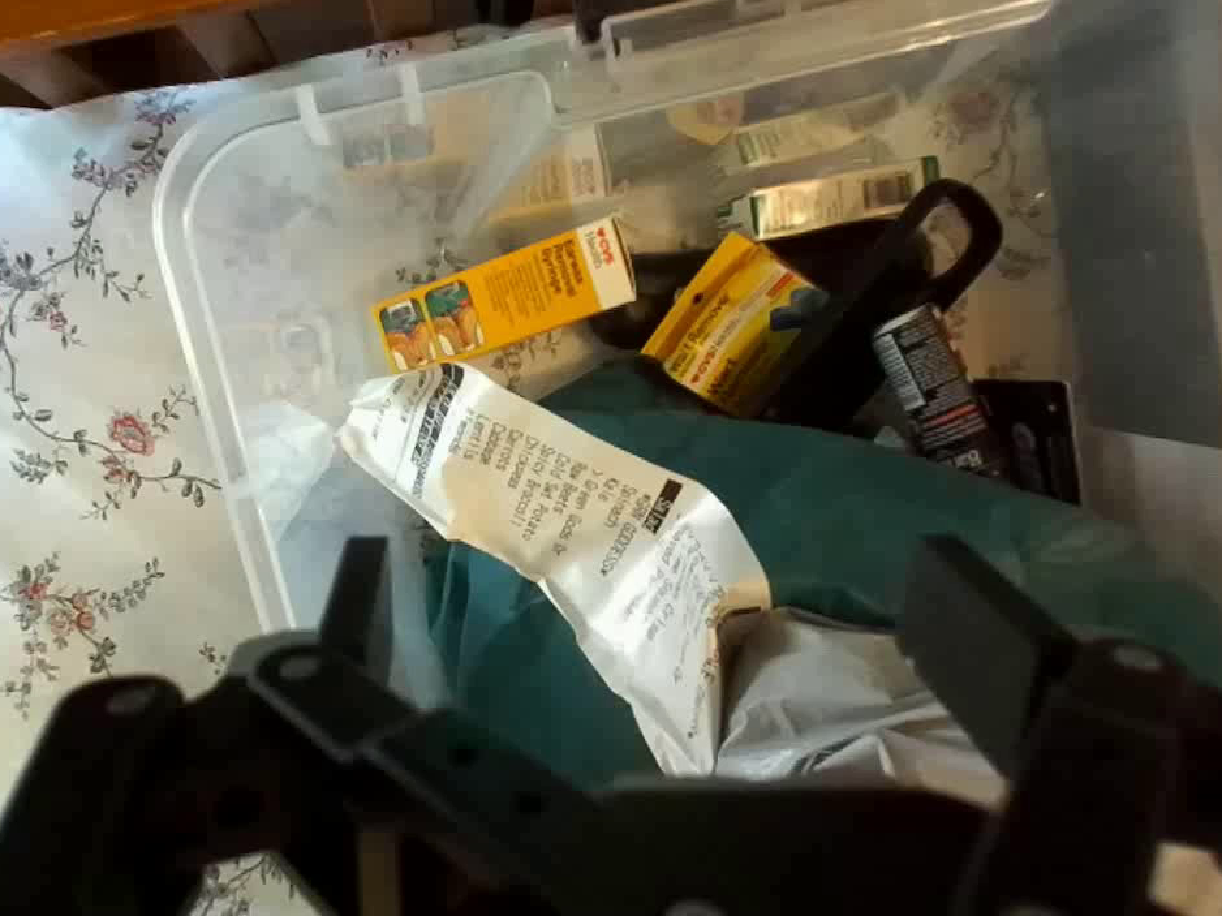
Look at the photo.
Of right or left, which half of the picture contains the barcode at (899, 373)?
right
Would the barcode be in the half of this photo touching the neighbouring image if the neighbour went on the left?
no
